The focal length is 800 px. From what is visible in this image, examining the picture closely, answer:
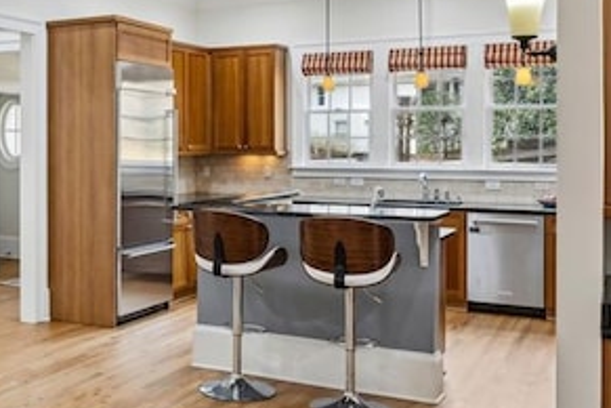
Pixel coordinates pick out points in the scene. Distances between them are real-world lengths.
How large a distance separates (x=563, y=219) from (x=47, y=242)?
189 inches

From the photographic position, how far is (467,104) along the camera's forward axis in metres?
7.94

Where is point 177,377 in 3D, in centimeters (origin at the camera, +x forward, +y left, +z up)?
(504, 82, -110)

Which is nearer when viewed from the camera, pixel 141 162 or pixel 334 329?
pixel 334 329

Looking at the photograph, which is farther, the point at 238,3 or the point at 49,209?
the point at 238,3

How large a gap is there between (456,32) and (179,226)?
10.5ft

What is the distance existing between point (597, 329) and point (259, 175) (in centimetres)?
611

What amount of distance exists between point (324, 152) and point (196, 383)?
397 cm

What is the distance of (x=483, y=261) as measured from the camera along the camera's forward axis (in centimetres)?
734

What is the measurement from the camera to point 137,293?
21.5 ft

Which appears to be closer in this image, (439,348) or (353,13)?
(439,348)

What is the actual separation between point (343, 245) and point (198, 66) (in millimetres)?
4395

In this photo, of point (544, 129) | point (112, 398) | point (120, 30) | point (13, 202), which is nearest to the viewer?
point (112, 398)

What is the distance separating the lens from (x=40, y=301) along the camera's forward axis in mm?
6417

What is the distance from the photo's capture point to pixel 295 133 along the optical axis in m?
8.45

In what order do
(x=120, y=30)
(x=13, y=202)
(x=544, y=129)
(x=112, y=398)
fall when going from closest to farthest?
(x=112, y=398) → (x=120, y=30) → (x=544, y=129) → (x=13, y=202)

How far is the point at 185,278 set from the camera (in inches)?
305

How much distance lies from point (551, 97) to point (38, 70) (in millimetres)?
4643

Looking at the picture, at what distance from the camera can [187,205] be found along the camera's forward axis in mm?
7823

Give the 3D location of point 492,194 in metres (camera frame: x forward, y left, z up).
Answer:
(7.86, -1.69, 0.10)

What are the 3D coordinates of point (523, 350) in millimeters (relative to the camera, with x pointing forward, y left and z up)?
(6123, -1523, -1042)

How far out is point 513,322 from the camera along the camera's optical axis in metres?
7.03

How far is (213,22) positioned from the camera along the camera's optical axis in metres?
8.62
